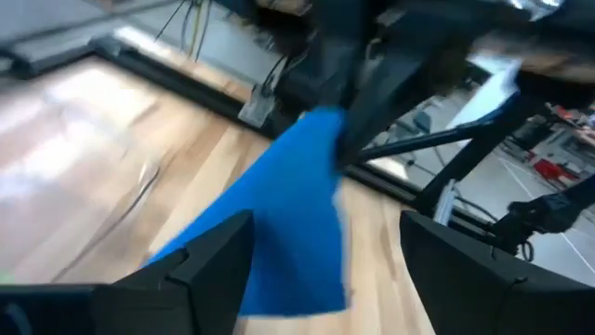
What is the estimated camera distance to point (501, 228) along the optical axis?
2.321ft

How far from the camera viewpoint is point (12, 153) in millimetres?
344

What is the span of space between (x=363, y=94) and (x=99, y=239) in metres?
0.324

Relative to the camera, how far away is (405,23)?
0.118 meters

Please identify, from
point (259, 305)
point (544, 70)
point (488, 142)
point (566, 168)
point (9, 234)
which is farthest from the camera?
point (566, 168)

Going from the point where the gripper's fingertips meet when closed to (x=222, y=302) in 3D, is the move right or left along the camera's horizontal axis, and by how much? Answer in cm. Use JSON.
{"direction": "left", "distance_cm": 3.0}

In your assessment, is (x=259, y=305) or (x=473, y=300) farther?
(x=259, y=305)

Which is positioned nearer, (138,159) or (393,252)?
(138,159)

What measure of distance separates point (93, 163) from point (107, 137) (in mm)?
57

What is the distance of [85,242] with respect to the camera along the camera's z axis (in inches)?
12.15

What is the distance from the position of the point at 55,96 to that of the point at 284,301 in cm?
50.6

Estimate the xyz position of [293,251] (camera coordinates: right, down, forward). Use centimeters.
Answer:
(-0.2, 2.9, 10.9)

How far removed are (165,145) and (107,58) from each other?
0.782 ft

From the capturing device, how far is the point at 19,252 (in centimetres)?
27.6

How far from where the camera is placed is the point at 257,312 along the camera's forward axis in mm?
108

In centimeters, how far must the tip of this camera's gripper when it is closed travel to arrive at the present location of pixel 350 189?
51.0

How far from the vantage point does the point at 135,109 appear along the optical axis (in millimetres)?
493

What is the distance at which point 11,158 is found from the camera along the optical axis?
33.8 cm

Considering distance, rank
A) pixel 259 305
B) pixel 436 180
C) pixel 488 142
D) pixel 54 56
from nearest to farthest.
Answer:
pixel 259 305 < pixel 54 56 < pixel 488 142 < pixel 436 180

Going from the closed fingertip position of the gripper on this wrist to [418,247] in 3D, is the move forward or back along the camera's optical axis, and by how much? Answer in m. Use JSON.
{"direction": "back", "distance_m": 0.019}

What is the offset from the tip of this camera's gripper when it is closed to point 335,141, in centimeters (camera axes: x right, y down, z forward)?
(0.4, -3.1, 1.5)

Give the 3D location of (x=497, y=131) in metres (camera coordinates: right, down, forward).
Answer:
(0.356, -0.070, 0.538)

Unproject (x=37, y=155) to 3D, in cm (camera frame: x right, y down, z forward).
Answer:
(-31.3, -1.7, 35.5)

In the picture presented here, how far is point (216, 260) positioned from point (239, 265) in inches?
0.72

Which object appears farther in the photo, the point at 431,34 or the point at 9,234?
the point at 9,234

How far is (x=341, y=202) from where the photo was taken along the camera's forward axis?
0.566 meters

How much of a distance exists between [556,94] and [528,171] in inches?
230.95
